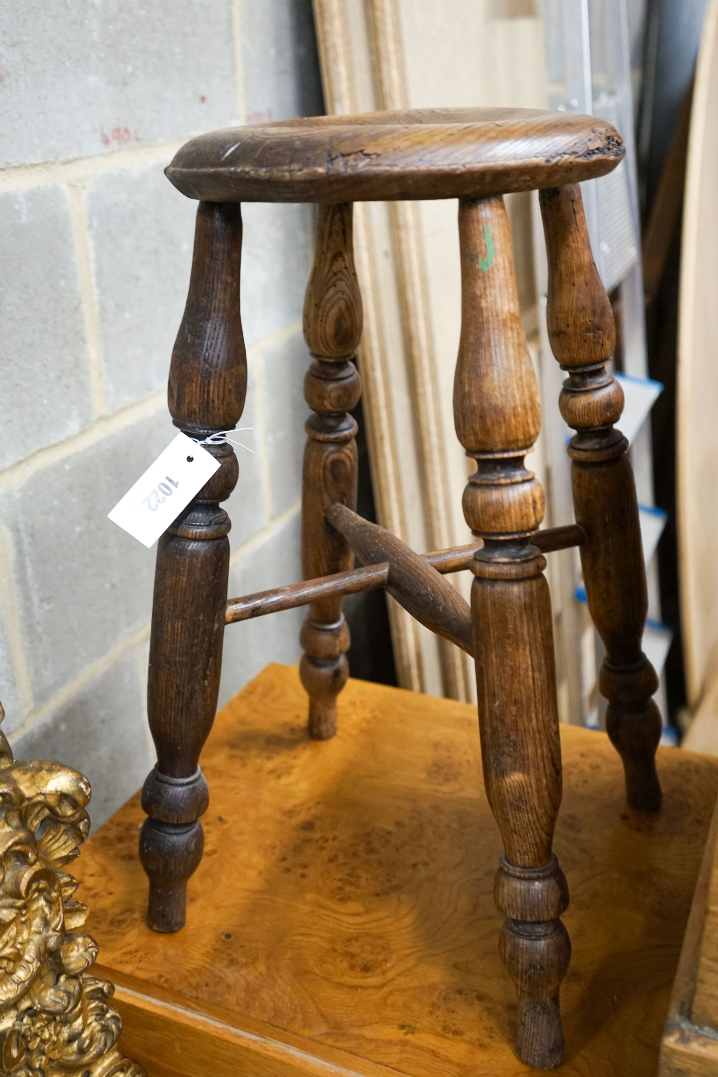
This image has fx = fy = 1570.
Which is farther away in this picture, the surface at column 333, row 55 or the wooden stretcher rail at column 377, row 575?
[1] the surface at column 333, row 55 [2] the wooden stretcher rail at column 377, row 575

[1]

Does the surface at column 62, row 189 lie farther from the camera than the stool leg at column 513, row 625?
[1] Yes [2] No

[1]

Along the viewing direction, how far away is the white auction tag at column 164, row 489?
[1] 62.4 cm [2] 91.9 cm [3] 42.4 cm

[2]

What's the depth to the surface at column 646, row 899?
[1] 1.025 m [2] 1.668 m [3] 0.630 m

[1]

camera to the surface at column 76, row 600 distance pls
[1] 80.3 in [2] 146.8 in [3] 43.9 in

[3]

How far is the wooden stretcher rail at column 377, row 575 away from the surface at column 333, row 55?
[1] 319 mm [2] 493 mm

[2]

